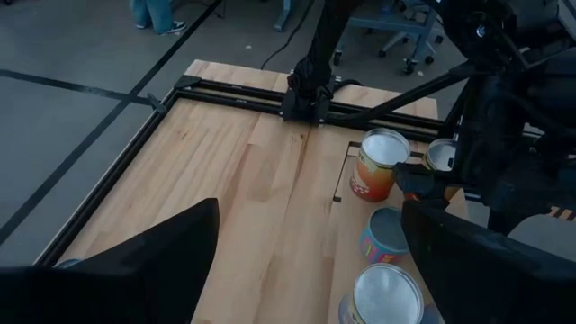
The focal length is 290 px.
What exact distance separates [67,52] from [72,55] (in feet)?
0.197

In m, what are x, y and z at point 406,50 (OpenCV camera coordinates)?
(1.050, -1.034, 2.618)

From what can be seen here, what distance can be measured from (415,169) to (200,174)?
1.599 feet

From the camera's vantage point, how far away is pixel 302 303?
516mm

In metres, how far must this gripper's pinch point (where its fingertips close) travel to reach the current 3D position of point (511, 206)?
0.266

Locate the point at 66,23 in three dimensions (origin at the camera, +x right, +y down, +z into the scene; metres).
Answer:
(-2.170, -1.370, 2.790)

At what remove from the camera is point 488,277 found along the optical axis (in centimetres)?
6.8

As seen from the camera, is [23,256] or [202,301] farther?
[23,256]

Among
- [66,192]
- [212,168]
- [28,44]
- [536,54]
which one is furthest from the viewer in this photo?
[28,44]

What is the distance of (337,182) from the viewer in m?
0.684

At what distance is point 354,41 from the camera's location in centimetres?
267.4

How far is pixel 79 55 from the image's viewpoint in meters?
2.480

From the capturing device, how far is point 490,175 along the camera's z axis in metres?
0.298

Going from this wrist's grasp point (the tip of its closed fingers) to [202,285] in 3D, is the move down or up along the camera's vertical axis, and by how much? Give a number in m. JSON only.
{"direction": "down", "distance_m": 0.019}

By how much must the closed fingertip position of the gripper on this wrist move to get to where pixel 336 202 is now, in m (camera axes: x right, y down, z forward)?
(0.092, 0.063, 0.541)

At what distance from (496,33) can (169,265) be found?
327 millimetres

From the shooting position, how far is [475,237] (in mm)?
75

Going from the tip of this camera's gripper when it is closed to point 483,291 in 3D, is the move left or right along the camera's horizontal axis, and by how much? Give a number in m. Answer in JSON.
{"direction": "right", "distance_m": 0.036}

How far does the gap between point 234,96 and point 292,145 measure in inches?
9.74

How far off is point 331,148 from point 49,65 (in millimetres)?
2752

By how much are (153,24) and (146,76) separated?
2.344ft

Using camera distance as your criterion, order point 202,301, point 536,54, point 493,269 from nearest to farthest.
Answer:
1. point 493,269
2. point 536,54
3. point 202,301

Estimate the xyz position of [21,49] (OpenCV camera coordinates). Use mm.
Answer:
(-2331, -1007, 2502)

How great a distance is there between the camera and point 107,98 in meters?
2.148

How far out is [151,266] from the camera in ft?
0.203

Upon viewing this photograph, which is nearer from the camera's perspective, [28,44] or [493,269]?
[493,269]

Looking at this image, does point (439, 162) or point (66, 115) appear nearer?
point (439, 162)
